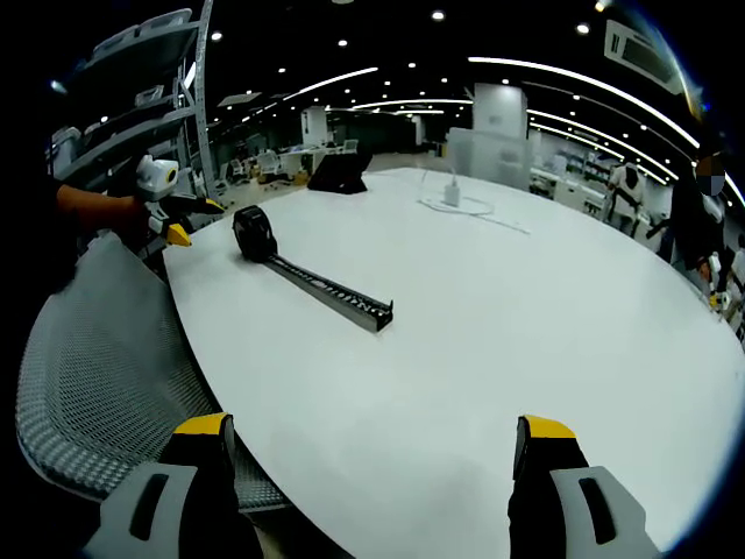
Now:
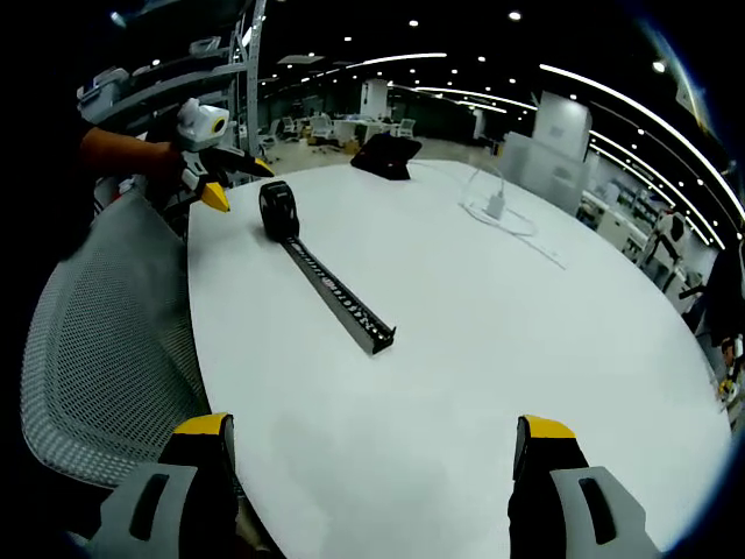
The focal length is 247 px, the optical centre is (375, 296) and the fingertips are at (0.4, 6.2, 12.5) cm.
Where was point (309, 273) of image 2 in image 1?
[296, 280]
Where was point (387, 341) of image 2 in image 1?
[387, 316]
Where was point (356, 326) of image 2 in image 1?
[354, 311]
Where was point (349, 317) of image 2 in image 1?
[345, 306]
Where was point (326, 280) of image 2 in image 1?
[315, 281]
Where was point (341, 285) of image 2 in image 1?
[331, 283]
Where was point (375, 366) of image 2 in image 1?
[380, 342]
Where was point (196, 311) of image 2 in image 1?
[192, 335]
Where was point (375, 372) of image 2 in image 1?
[380, 348]
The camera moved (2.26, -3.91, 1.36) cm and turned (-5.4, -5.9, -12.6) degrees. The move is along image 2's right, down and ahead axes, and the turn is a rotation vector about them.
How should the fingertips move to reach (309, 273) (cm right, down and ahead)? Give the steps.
In image 1: (296, 280)
Lens distortion: small
Corrected for the turn = (296, 280) rotated by (5.4, 5.9, 12.6) degrees = (330, 243)
Shift in y = 243 − 273 = -30 px
Pixels from centre = 243 − 296 = -53 px
Depth = (focal length × move down − pixels from centre × move ahead) ÷ shift = (247 × (-3.91) − (-53) × 1.36) ÷ (-30) = (-965.77 − (-72.08)) ÷ (-30) = -893.69 ÷ (-30) = 29.8 cm
Right of the camera ≈ -8.2 cm
Down from the camera ≈ -2.9 cm
From the fingertips = (right, down, depth) − fingertips = (-8.2, -2.9, 29.8) − (0.4, 6.2, 12.5) = (-8.6, -9.1, 17.3) cm
If I closed now, would that point be between the fingertips? no
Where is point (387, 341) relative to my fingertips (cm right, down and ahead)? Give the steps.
In image 1: (387, 316)
Lens distortion: small
Corrected for the turn = (387, 316) rotated by (5.4, 5.9, 12.6) degrees = (410, 298)
Shift in y = 298 − 341 = -43 px
Pixels from centre = 298 − 296 = 2 px
Depth = (focal length × move down − pixels from centre × move ahead) ÷ shift = (247 × (-3.91) − 2 × 1.36) ÷ (-43) = (-965.77 − 2.72) ÷ (-43) = -968.49 ÷ (-43) = 22.5 cm
Right of the camera = (x − centre x) × depth ÷ focal length = (387 − 375) × 22.5 ÷ 247 = 1.1 cm
Down from the camera = (y − centre y) × depth ÷ focal length = (341 − 296) × 22.5 ÷ 247 = 4.1 cm
From the fingertips = (right, down, depth) − fingertips = (1.1, 4.1, 22.5) − (0.4, 6.2, 12.5) = (0.7, -2.1, 10.0) cm
If I closed now, would that point be between the fingertips? no
